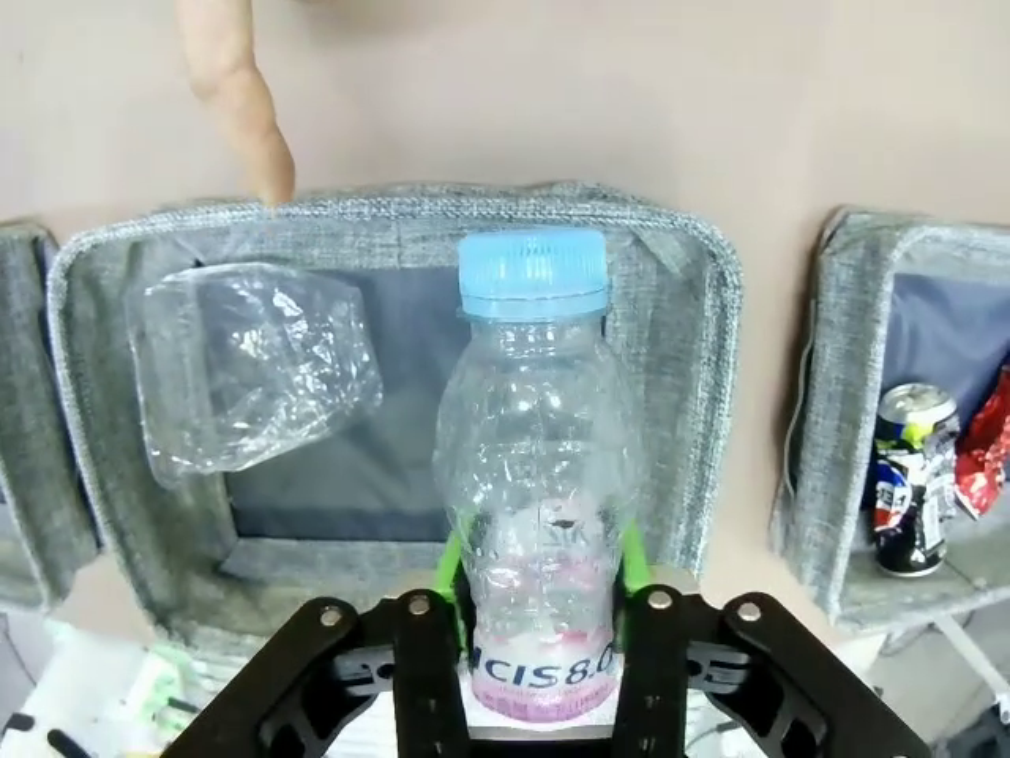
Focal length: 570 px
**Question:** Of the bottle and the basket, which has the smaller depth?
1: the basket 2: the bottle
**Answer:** 2

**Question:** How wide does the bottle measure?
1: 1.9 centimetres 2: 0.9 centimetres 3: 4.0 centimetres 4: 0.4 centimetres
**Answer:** 3

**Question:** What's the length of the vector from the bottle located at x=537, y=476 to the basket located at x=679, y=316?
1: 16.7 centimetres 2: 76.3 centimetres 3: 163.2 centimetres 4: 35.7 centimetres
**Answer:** 1

